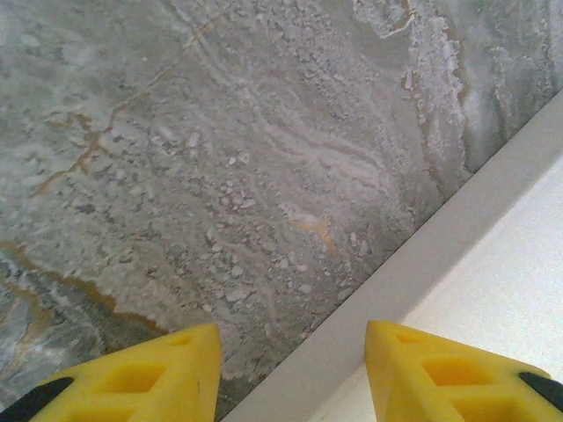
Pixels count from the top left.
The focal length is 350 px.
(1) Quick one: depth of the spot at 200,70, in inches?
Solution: 3.2 in
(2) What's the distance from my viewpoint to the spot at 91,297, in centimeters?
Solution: 8.4 cm
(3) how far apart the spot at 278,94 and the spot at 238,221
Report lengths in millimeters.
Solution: 36 mm
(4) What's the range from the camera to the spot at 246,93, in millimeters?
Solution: 87 mm
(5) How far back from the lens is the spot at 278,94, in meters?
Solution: 0.091 m
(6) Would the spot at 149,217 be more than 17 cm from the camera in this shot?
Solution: No
